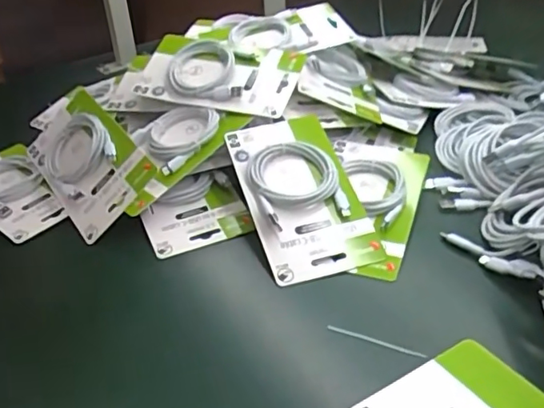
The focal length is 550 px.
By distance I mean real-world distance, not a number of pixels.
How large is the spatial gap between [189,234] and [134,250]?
0.06 meters

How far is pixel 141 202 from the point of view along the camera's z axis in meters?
0.53

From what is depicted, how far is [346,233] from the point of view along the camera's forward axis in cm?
49.8

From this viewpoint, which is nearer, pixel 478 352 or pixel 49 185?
pixel 478 352

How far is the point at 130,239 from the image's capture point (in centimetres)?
52.8

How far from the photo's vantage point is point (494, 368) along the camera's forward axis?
337 millimetres

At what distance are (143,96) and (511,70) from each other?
1.589 feet

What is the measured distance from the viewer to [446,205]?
1.785ft

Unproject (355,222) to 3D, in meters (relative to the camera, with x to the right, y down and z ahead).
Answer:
(0.075, 0.016, 0.504)

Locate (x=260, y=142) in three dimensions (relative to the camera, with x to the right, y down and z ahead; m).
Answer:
(-0.012, -0.063, 0.566)

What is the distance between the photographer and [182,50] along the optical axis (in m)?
0.64

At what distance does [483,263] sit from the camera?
0.47 metres

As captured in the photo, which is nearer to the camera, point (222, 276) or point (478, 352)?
point (478, 352)

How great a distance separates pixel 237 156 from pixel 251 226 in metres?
0.07

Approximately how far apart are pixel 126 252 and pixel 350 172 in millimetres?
241

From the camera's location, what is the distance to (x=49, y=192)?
595 millimetres

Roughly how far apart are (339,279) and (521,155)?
263 mm

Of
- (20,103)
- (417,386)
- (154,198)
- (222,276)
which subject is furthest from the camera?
(20,103)

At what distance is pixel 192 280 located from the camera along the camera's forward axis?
704 millimetres

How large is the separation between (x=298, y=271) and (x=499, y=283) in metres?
0.16

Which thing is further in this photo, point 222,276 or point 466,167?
point 222,276

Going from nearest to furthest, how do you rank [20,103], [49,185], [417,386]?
[417,386] → [49,185] → [20,103]

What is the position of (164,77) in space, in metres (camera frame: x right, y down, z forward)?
(-0.124, -0.146, 0.623)
